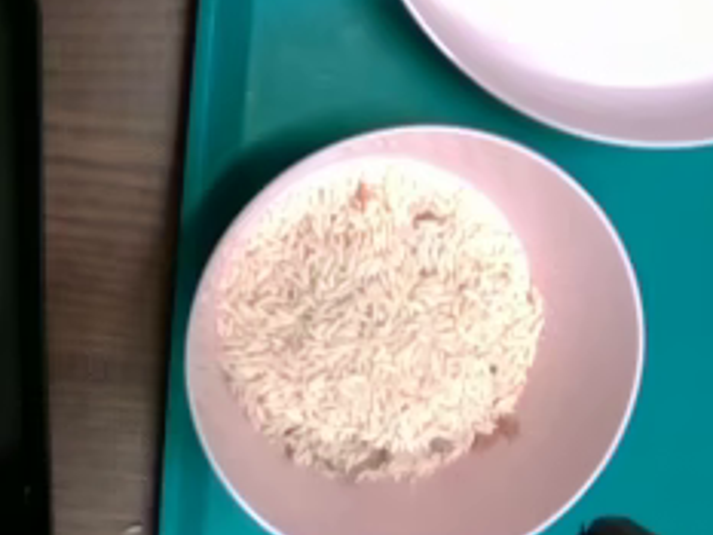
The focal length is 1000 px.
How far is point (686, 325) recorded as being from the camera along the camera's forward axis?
13.25 inches

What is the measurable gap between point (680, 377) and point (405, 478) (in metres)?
0.097

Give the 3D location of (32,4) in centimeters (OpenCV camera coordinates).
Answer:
(-8.2, -6.7, 23.9)

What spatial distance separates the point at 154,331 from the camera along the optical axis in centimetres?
29.5

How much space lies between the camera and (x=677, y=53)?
312mm

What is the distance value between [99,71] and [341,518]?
0.474 feet

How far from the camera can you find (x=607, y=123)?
30.0 centimetres

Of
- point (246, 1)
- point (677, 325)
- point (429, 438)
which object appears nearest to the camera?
point (246, 1)

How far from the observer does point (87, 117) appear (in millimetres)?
277

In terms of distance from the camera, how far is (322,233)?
0.952 feet

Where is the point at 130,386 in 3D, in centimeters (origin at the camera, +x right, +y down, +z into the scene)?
(-6.9, 3.6, 29.6)

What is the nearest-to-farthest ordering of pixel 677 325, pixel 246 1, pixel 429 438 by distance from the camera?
pixel 246 1
pixel 429 438
pixel 677 325

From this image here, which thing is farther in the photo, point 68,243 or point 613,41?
point 613,41

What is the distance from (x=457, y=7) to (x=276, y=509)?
0.489ft

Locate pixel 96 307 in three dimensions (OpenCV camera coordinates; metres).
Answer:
(-0.077, 0.012, 0.289)

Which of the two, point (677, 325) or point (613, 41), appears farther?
point (677, 325)

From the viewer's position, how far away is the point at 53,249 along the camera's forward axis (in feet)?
0.925

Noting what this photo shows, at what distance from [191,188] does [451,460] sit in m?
0.113

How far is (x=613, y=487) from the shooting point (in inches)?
13.48

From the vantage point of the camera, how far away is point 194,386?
0.258m

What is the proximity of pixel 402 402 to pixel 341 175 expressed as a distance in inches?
2.64

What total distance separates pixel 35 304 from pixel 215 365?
0.180 feet
